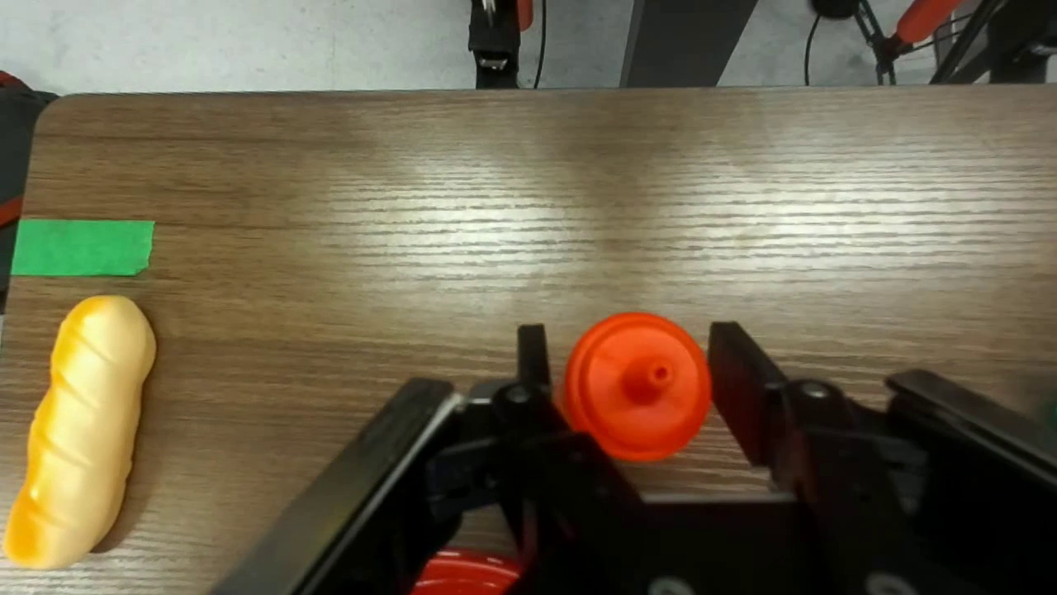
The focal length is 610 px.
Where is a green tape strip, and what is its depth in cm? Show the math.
Pixel: (82, 247)
Edges: (83, 220), (83, 276)
Apparent size = 276 − 220 = 56 px
Physical size ≈ 2.4 cm
Distance from the camera = focal length × physical size ÷ apparent size = 610 × 2.4 ÷ 56 = 26.1 cm
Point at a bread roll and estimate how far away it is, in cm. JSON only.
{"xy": [87, 430], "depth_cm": 22.0}
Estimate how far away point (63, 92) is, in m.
1.06
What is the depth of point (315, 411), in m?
0.24
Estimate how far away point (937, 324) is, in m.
0.24
